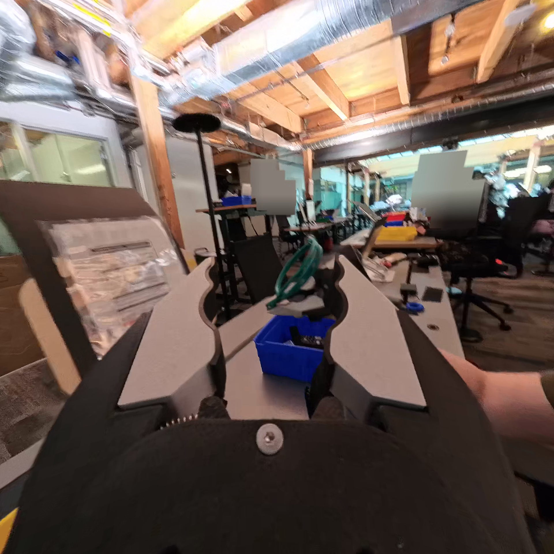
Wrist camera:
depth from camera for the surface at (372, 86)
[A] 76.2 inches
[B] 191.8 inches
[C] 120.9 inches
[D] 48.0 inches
B
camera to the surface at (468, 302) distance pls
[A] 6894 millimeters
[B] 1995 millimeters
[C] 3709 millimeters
B
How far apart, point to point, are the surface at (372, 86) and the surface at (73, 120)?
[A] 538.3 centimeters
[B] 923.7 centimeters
A
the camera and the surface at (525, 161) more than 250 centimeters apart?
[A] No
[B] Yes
B
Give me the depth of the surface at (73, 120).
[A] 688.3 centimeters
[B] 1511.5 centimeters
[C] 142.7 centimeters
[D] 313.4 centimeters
D
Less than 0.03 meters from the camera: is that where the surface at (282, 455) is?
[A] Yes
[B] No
B
